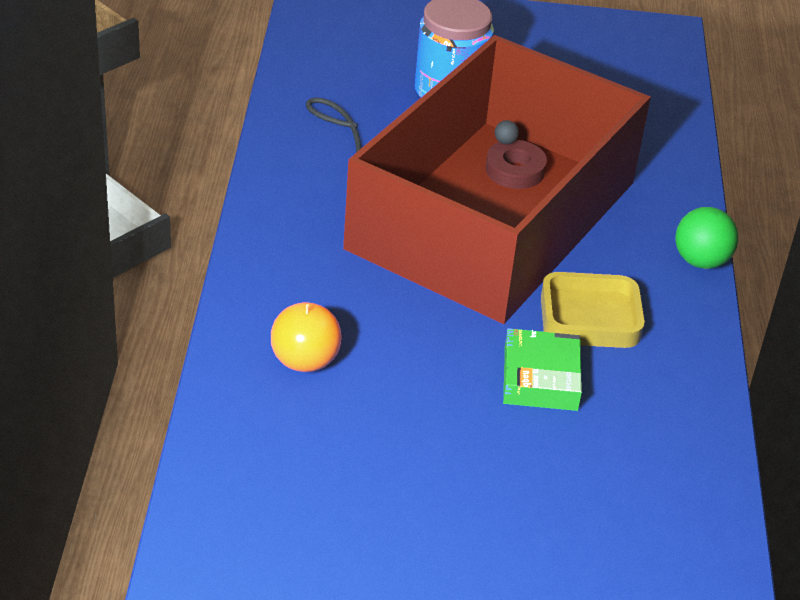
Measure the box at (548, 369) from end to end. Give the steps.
Physical span ~ 7.5 cm
Endpoints: (504, 365), (580, 373)
Apparent span = sqrt((580 - 504)**2 + (373 - 365)**2) = 76 px
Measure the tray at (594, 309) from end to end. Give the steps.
Physical span ~ 10.3 cm
Endpoints: (542, 307), (642, 312)
Apparent span = sqrt((642 - 542)**2 + (312 - 307)**2) = 100 px
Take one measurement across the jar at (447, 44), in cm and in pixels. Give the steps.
Physical span ~ 6.9 cm
Endpoints: (423, 16), (462, 61)
Apparent span = sqrt((462 - 423)**2 + (61 - 16)**2) = 60 px
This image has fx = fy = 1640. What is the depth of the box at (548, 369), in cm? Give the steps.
Distance from the camera = focal length * physical span / apparent span = 1640 * 7.5 / 76 = 161.8 cm
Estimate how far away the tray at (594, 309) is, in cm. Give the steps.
Distance from the camera = focal length * physical span / apparent span = 1640 * 10.3 / 100 = 168.9 cm
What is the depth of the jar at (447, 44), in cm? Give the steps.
Distance from the camera = focal length * physical span / apparent span = 1640 * 6.9 / 60 = 188.6 cm
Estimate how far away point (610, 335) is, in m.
1.662
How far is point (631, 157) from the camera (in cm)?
183.5
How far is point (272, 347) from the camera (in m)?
1.600
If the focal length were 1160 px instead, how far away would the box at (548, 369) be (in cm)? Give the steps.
Distance from the camera = focal length * physical span / apparent span = 1160 * 7.5 / 76 = 114.5 cm
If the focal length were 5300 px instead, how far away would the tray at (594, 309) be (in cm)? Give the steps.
Distance from the camera = focal length * physical span / apparent span = 5300 * 10.3 / 100 = 545.9 cm
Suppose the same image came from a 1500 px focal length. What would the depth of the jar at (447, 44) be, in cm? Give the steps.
Distance from the camera = focal length * physical span / apparent span = 1500 * 6.9 / 60 = 172.5 cm
